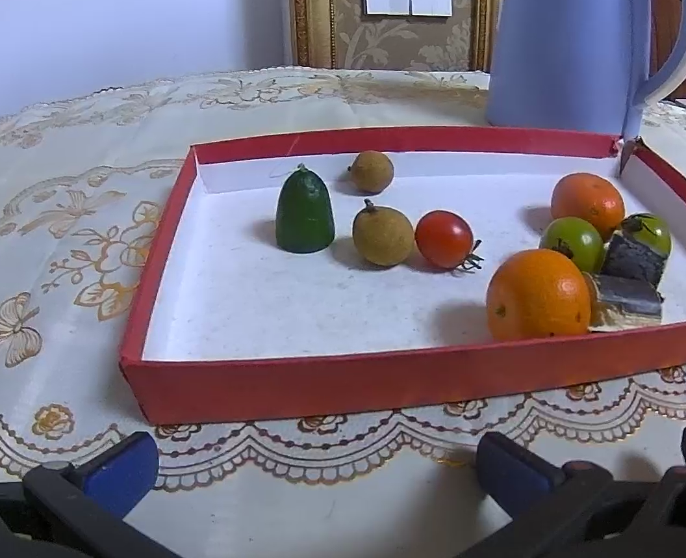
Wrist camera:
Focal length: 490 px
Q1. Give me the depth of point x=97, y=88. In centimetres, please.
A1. 80

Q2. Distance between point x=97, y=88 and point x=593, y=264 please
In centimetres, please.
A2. 91

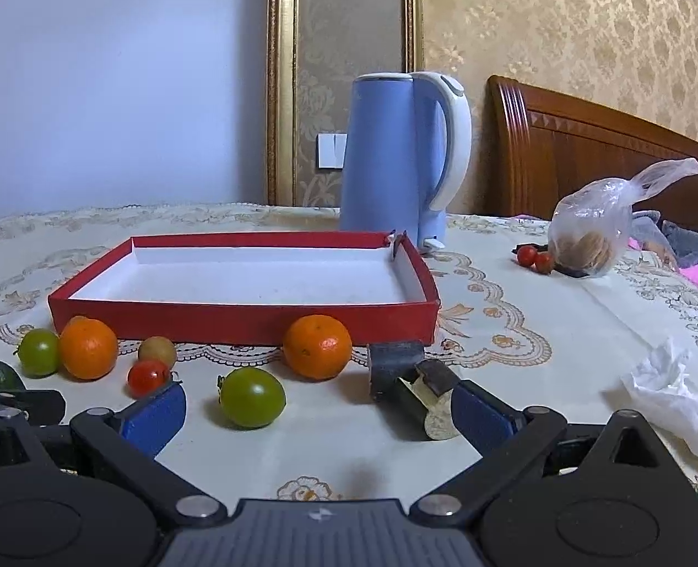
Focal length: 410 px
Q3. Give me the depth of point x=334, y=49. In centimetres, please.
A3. 93

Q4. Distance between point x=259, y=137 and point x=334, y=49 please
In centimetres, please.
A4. 31

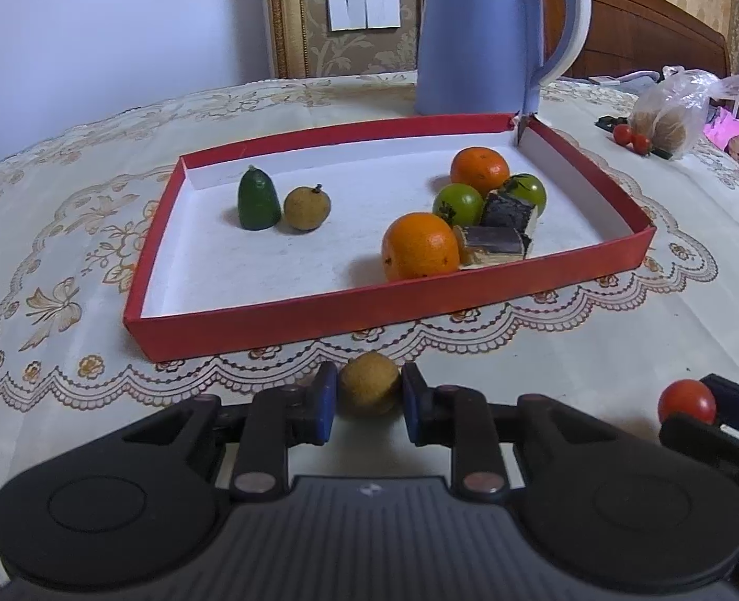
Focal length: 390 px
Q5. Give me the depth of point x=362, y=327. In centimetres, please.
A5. 19

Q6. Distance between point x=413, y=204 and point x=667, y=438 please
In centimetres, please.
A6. 22

